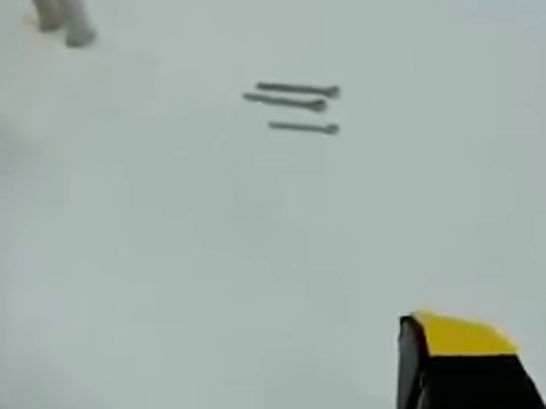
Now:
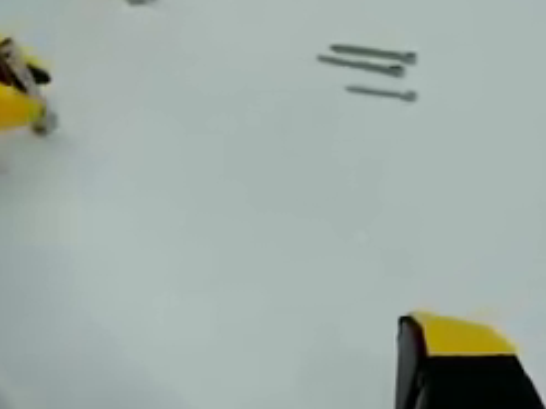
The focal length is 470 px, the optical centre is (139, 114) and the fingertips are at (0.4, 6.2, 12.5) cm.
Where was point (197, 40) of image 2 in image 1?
[132, 81]
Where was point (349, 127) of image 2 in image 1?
[280, 160]
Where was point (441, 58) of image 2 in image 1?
[366, 90]
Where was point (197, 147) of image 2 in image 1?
[131, 182]
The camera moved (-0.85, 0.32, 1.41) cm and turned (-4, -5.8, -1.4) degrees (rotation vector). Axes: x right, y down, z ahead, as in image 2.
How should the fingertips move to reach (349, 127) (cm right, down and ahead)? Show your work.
Same point in image 1: (280, 160)
Lens distortion: too large to triangulate
Estimated depth ≈ 21.6 cm
Right of the camera ≈ 10.4 cm
Down from the camera ≈ 0.7 cm
Offset = (right, down, depth) - fingertips = (10.4, 0.7, 21.6) - (0.4, 6.2, 12.5) = (10.0, -5.5, 9.1) cm
Would closing now pinch that exact spot? no
